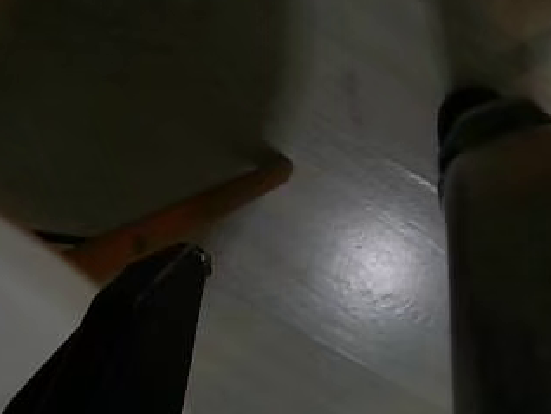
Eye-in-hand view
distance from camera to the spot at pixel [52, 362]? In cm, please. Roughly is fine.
It's roughly 8 centimetres from the lens.

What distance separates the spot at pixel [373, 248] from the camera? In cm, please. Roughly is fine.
It's about 63 centimetres away.

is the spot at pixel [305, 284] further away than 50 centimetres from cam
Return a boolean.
True

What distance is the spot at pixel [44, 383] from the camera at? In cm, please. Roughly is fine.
Depth: 8 centimetres.

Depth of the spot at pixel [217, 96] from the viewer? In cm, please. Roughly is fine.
62 centimetres from the camera.

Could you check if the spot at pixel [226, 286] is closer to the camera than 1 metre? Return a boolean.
True

